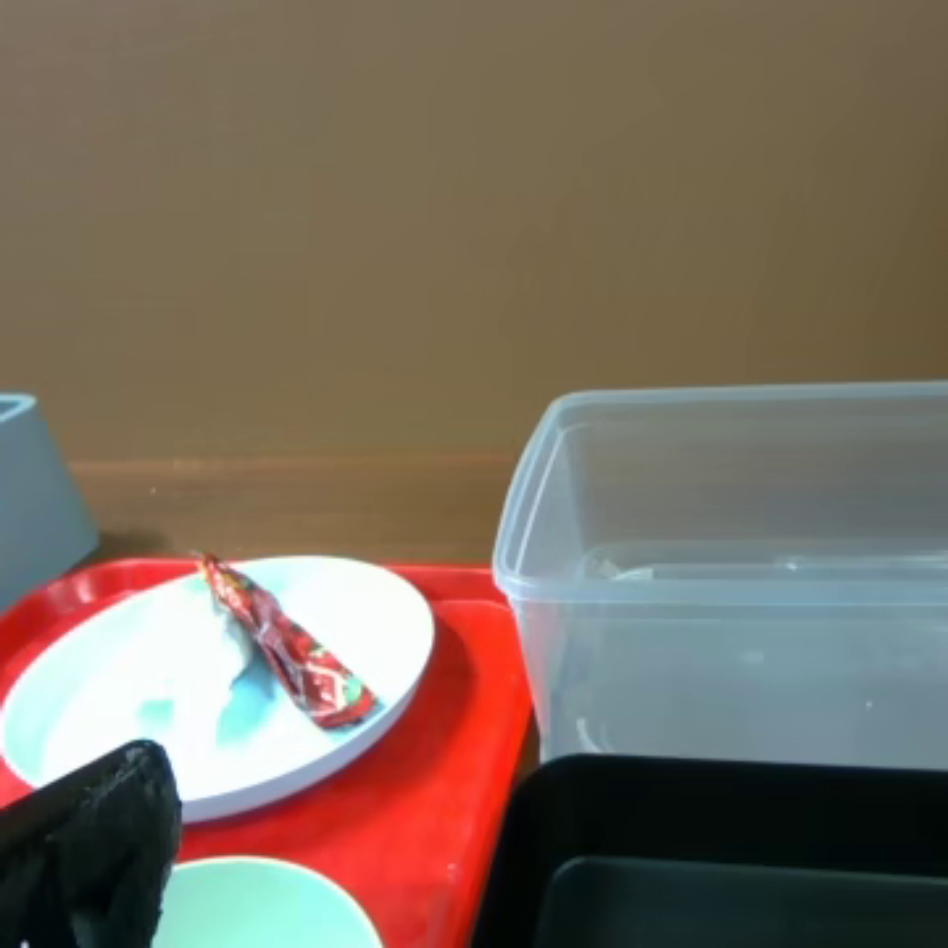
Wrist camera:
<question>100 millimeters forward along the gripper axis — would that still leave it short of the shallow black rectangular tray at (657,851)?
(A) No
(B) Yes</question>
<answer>B</answer>
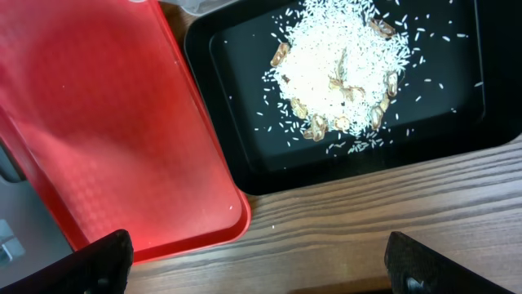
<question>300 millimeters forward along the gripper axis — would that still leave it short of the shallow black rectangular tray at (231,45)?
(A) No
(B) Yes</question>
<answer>A</answer>
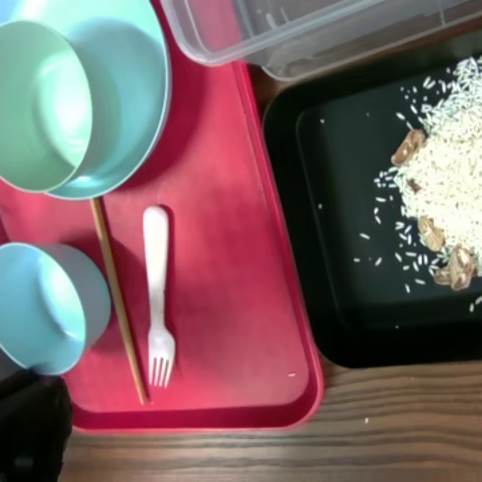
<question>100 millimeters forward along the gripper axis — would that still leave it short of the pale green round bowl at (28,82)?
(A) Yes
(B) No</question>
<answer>A</answer>
